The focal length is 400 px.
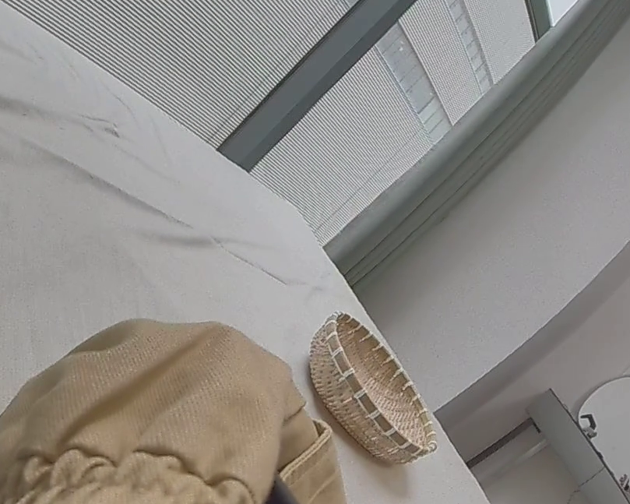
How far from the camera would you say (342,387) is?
1.800ft

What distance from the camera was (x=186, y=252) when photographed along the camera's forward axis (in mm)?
571

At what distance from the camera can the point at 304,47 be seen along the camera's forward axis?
4.638 feet

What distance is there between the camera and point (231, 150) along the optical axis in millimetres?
1490

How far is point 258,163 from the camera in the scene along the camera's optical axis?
1521 millimetres

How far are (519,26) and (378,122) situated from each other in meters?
0.912

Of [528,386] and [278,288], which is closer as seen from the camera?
[278,288]

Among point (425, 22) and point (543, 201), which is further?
point (543, 201)

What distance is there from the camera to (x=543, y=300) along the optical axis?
1.824m

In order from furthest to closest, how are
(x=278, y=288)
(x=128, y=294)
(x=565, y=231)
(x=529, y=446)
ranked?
(x=529, y=446) > (x=565, y=231) > (x=278, y=288) > (x=128, y=294)

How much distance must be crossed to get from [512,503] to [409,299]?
4.562 ft

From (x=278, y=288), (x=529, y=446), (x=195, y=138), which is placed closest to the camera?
(x=278, y=288)

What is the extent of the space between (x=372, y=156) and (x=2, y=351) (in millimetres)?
1737

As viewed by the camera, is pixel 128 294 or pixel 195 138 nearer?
pixel 128 294

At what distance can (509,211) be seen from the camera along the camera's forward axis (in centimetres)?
200.9

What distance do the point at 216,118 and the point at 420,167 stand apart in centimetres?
98.5

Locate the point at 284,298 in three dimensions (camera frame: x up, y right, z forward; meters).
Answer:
(-0.090, -0.057, 0.782)

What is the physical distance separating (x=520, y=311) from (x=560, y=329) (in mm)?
427

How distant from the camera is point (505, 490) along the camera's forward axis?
214.9cm

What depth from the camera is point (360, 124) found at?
5.438ft

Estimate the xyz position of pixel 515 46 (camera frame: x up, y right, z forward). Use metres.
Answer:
(0.970, 1.029, 1.821)

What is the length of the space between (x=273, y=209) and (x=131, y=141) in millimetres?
673

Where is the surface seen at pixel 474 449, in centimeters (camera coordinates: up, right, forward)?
(-115.6, 99.1, 229.0)
